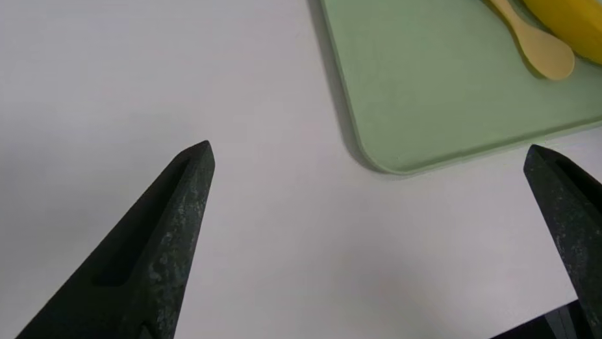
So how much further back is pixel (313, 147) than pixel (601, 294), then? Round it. Estimated 22 cm.
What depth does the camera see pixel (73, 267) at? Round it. 26 cm, roughly.
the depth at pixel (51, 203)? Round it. The depth is 26 cm.
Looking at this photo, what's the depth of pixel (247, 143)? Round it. Approximately 29 cm.
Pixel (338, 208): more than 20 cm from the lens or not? Yes.
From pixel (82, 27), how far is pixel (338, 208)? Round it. About 21 cm, straight-line.
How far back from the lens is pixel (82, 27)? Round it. The depth is 28 cm.
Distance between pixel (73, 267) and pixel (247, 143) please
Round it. Close to 13 cm.
